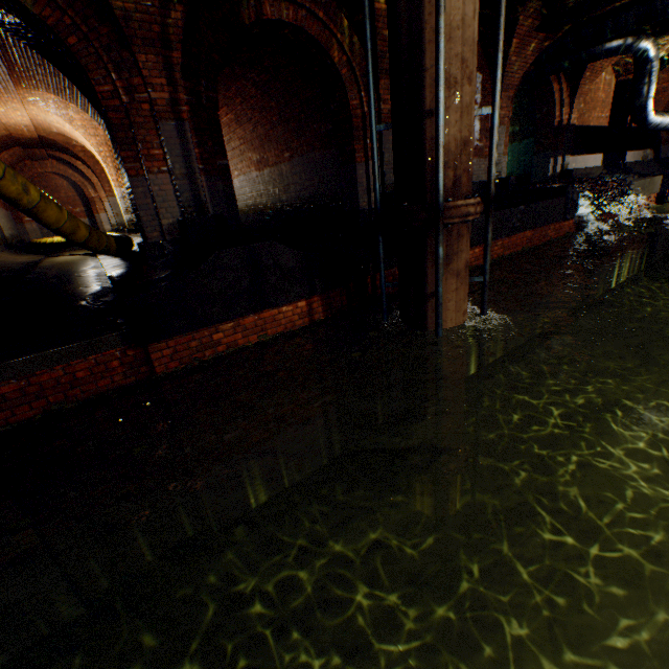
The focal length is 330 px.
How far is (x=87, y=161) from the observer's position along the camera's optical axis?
16312 millimetres

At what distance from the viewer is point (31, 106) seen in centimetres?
1086

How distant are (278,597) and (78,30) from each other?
9012 mm

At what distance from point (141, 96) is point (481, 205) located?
5536 millimetres

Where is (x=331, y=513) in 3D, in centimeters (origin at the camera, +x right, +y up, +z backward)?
(-5, -337, -629)

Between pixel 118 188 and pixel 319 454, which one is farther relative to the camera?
pixel 118 188

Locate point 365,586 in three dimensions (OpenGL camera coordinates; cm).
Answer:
(50, -406, -538)

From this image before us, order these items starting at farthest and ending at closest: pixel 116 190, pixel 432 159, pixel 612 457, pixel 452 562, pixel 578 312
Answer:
pixel 116 190 > pixel 578 312 > pixel 612 457 > pixel 452 562 > pixel 432 159

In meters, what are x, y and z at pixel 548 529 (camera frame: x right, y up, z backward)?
(3.93, -3.58, -6.15)

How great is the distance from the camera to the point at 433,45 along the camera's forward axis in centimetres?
364

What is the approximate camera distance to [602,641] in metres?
4.68

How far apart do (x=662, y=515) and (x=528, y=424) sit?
2752 millimetres

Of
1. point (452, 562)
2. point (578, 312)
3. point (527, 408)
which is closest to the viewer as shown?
point (452, 562)

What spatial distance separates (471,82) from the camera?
3895 mm

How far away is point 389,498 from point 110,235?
7.45 metres

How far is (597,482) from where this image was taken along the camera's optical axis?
6.82 meters

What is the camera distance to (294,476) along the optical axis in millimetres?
6457

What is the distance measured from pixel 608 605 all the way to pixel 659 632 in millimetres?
552

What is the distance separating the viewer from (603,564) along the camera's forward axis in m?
5.56

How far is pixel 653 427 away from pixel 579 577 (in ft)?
16.7

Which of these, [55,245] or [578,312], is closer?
[578,312]

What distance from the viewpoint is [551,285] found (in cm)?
1103
